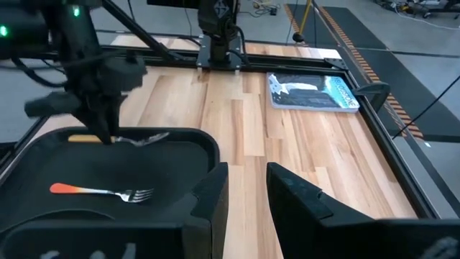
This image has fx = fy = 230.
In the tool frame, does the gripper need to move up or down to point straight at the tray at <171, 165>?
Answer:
Down.
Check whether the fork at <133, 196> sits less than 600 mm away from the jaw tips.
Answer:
Yep.
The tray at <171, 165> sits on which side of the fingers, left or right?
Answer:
Left.
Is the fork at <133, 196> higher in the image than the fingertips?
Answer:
Nope.
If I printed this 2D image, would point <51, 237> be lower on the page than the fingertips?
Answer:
Yep.
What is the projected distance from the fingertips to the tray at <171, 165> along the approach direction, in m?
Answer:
0.285 m.
